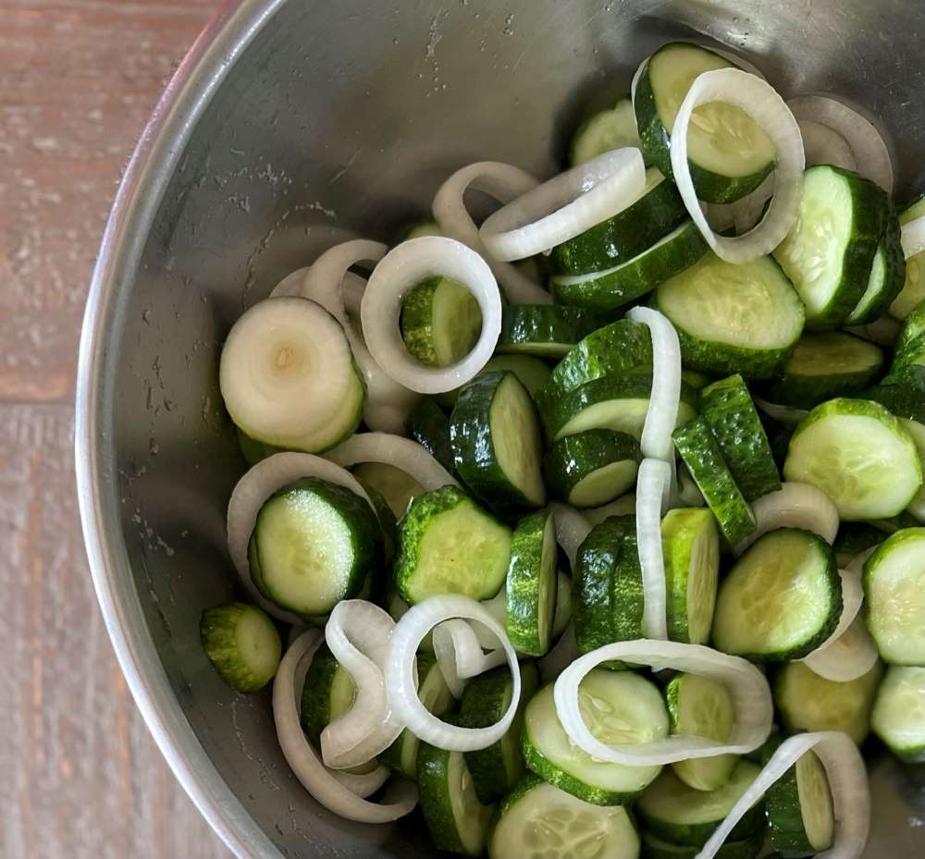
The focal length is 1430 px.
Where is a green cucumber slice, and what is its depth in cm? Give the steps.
Location: (733, 316)
Edges: (655, 292), (799, 337)
Size in pixels = sqrt((799 - 655)^2 + (337 - 292)^2) = 151 px
Real size: about 3.8 cm
Distance = focal length * real size / size in pixels = 1430 * 3.8 / 151 = 36.0 cm
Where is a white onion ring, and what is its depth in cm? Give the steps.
Location: (679, 744)
Edges: (555, 700), (771, 704)
Size in pixels = sqrt((771 - 555)^2 + (704 - 700)^2) = 216 px
Real size: about 5.1 cm
Distance = focal length * real size / size in pixels = 1430 * 5.1 / 216 = 33.8 cm
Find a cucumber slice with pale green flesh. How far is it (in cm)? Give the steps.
Location: (833, 242)
Edges: (819, 327), (844, 170)
Size in pixels = sqrt((844 - 819)^2 + (327 - 170)^2) = 159 px
Real size: about 4.0 cm
Distance = focal length * real size / size in pixels = 1430 * 4.0 / 159 = 36.0 cm
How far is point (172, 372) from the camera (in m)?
0.344
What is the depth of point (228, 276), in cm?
35.8
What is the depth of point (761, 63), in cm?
38.8
